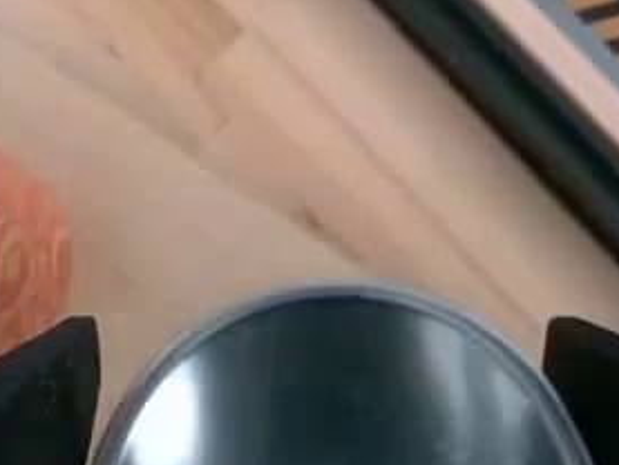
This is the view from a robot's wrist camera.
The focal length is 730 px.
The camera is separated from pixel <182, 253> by 21.1 cm.
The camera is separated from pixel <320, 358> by 9.5 cm.
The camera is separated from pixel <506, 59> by 23.5 cm.
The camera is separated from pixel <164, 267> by 20.9 cm.
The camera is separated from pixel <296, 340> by 9.5 cm.
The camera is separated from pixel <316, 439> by 9.3 cm.
